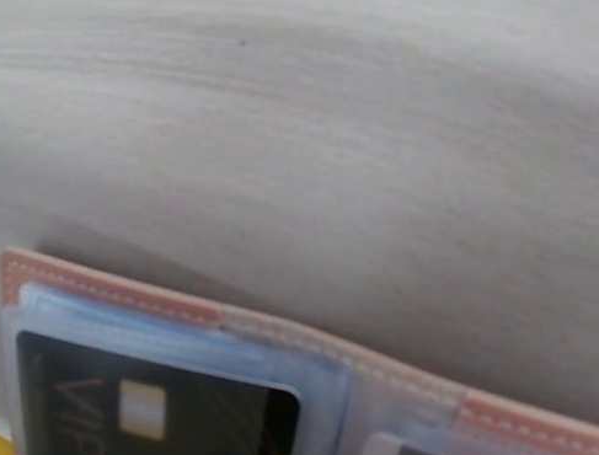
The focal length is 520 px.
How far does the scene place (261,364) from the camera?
0.259 ft

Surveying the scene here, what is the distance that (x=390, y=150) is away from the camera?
0.241 feet

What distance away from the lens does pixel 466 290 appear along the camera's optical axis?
72 millimetres

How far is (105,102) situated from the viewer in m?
0.09

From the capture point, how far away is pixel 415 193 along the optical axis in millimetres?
73

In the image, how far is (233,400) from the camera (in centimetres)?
7.8

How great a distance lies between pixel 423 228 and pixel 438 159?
0.01 metres

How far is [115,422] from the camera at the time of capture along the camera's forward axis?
0.272 ft

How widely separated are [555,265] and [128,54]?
79 mm

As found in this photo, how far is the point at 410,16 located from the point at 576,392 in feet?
0.20

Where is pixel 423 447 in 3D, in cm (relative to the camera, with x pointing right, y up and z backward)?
(2.0, -3.3, -7.3)

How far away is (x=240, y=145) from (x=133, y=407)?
48 millimetres

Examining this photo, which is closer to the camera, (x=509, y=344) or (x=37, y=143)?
(x=509, y=344)

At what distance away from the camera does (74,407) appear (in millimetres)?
85

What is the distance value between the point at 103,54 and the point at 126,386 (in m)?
0.06

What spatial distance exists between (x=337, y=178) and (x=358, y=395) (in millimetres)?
33

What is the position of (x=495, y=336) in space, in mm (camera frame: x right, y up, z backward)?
(29, -15, -71)

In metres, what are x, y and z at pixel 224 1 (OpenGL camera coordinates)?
(-0.011, 0.038, -0.079)

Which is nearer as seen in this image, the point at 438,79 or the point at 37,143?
the point at 438,79

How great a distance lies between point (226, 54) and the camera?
8.1 cm

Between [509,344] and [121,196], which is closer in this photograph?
[509,344]
